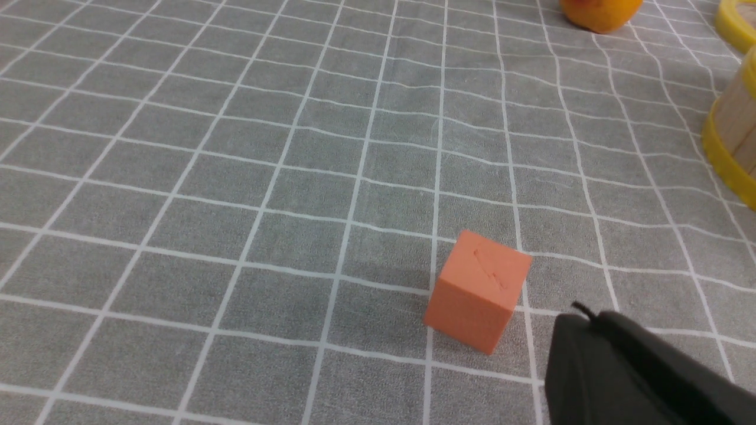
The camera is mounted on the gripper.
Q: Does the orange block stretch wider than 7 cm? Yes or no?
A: No.
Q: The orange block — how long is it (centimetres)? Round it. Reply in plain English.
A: Taking its longest dimension, the orange block measures about 5 cm.
